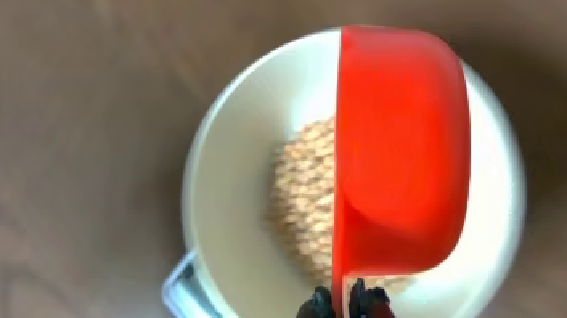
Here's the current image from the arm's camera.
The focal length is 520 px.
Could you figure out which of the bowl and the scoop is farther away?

bowl

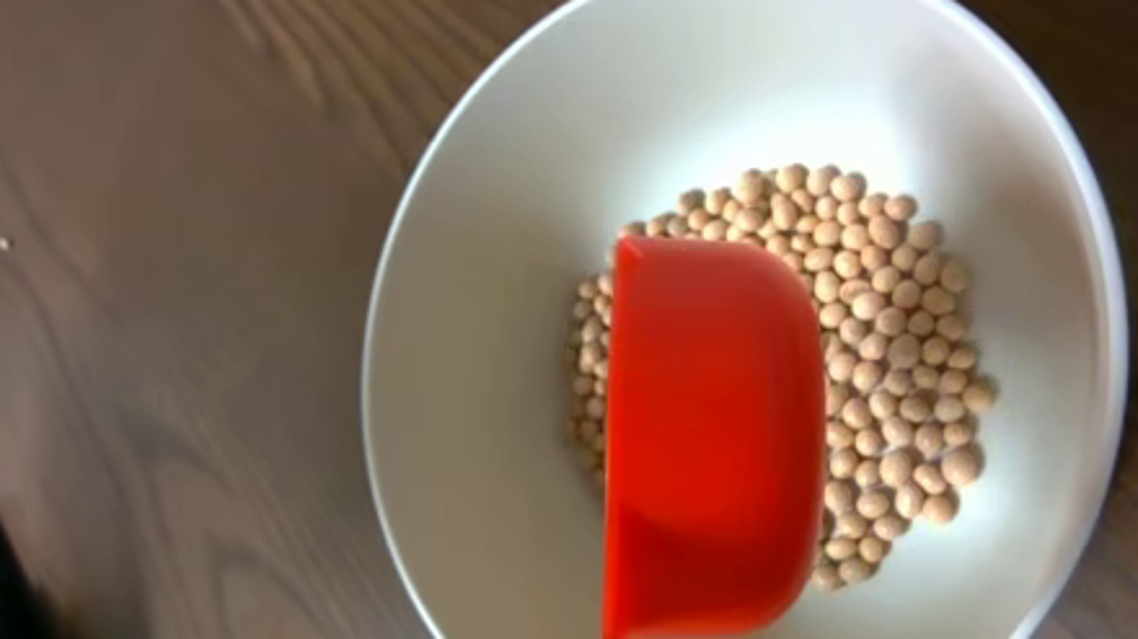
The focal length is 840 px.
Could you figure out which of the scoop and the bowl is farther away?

bowl

